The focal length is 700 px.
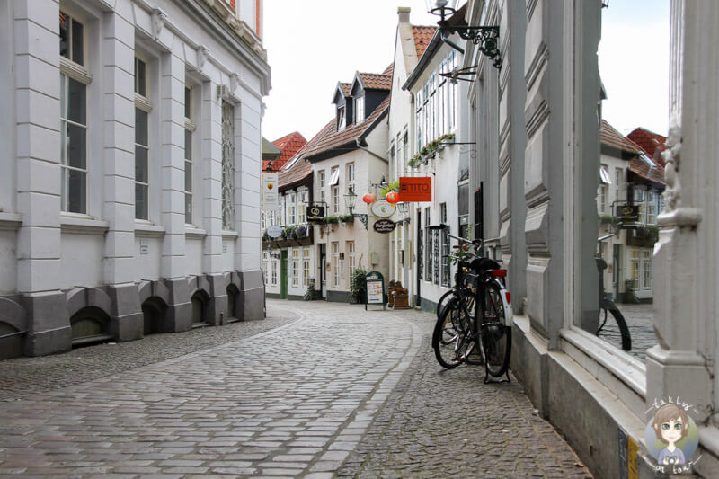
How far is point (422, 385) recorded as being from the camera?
20.8ft

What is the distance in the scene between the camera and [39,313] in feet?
25.8

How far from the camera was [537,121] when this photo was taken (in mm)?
4918

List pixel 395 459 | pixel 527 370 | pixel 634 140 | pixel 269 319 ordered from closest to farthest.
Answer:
pixel 634 140 < pixel 395 459 < pixel 527 370 < pixel 269 319

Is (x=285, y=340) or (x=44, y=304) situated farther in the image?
(x=285, y=340)

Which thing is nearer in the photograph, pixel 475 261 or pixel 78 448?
pixel 78 448

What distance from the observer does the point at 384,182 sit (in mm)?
29828

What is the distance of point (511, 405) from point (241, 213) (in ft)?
37.8

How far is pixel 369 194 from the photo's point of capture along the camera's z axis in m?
27.9

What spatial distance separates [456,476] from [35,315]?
5.92m

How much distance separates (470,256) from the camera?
30.5ft

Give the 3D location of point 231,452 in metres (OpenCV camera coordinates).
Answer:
(-0.75, 1.25, 4.09)

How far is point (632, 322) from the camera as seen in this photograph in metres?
3.27

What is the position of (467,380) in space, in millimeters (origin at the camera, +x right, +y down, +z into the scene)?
(1008, 1313, 6484)

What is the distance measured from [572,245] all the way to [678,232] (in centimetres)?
209

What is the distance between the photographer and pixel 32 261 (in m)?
7.81

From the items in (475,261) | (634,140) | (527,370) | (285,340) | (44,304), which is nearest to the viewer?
(634,140)

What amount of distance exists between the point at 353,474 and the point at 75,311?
6.33m

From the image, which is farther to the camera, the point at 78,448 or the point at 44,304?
the point at 44,304

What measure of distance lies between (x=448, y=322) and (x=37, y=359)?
4456 millimetres

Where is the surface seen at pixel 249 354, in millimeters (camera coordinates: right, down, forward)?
(-1402, 1465, 8875)

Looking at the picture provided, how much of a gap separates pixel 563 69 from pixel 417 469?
8.67ft

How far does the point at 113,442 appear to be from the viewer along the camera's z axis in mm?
4270
